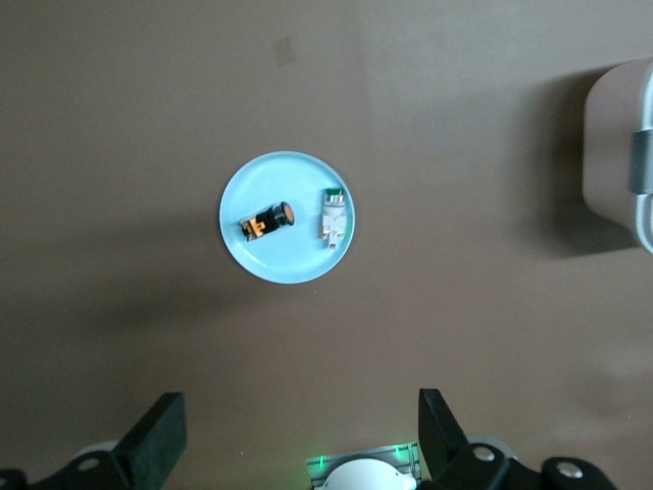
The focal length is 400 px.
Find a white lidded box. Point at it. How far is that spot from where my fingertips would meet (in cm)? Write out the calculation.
Where the fingertips would meet: pixel (305, 398), depth ≈ 16.4 cm
White lidded box: pixel (618, 153), depth ≈ 44.2 cm
Forward = object depth − fingertip depth = 44.2 − 16.4 = 27.8 cm
Right of the fingertips ≈ 33.6 cm
Down from the fingertips ≈ -17.0 cm
Distance = √(forward² + right² + down²) = √(27.8² + 33.6² + (-17.0)²) = 46.8 cm
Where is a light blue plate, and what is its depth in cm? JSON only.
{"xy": [288, 263], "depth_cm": 57.7}
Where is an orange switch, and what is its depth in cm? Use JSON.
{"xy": [268, 223], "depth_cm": 52.1}
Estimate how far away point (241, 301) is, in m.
0.595
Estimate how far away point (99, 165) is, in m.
0.528
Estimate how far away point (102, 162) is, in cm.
52.7
